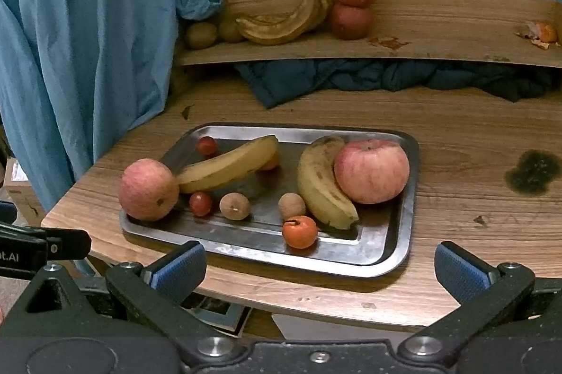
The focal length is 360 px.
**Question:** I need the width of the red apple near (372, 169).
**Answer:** 6.7 centimeters.

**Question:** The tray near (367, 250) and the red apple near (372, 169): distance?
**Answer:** 7.0 centimeters.

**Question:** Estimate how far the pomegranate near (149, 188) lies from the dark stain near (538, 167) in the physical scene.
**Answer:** 40.8 centimeters.

